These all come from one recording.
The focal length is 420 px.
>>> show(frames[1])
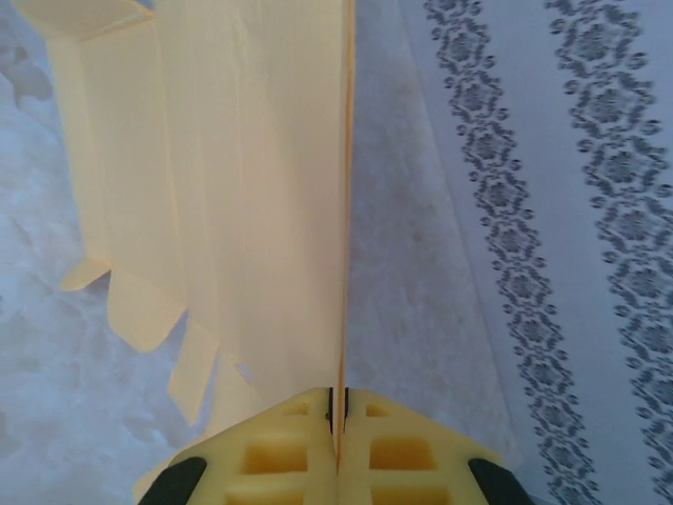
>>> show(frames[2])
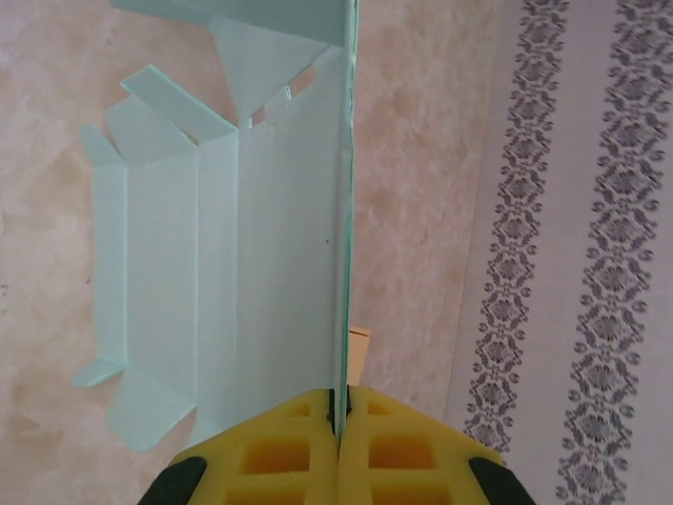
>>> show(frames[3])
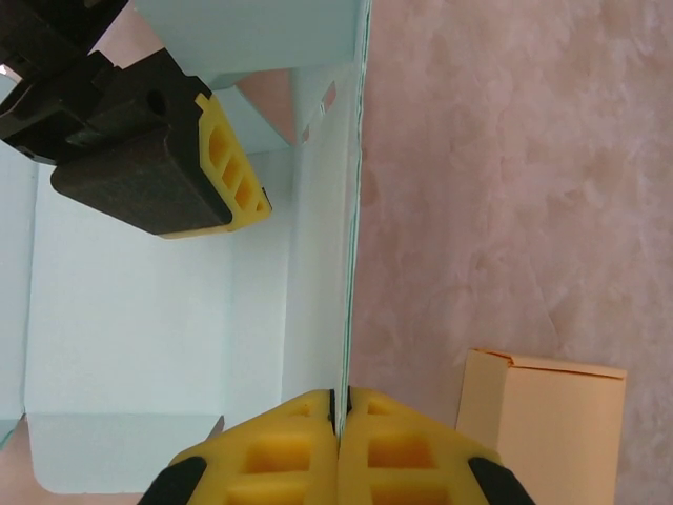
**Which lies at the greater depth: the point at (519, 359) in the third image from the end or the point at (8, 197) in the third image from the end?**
the point at (519, 359) in the third image from the end

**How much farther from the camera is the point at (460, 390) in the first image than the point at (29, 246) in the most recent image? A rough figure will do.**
326 mm

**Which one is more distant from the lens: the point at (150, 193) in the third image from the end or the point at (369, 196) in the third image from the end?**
the point at (369, 196) in the third image from the end

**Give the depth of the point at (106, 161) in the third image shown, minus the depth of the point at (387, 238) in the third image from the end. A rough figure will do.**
-368 mm

